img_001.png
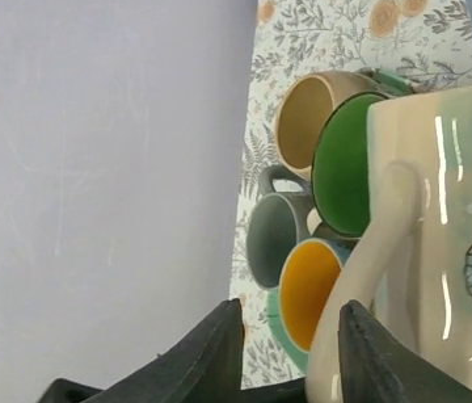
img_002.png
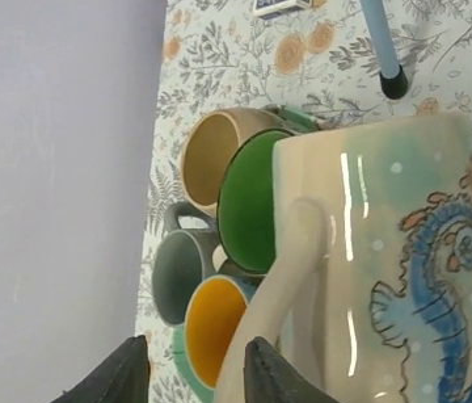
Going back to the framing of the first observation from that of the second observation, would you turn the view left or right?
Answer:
left
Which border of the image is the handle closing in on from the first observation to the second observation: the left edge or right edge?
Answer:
left edge
